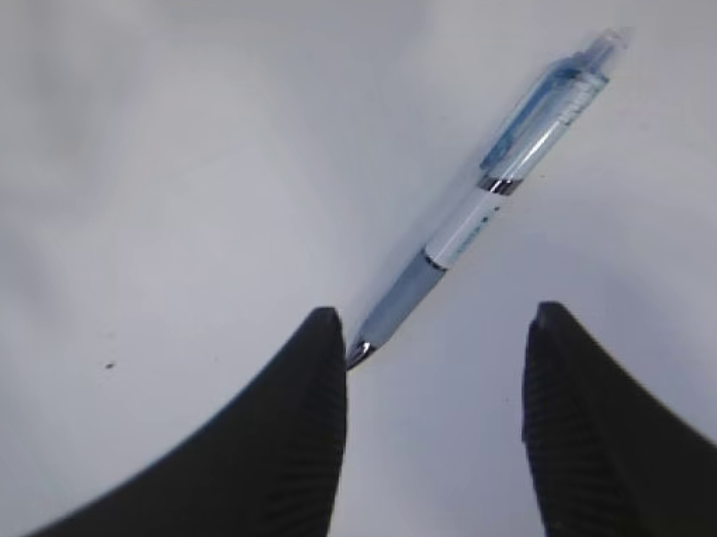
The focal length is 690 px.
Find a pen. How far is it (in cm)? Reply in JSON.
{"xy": [577, 79], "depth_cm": 22.1}
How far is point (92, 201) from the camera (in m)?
0.250
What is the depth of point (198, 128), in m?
0.239
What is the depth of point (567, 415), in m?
0.090
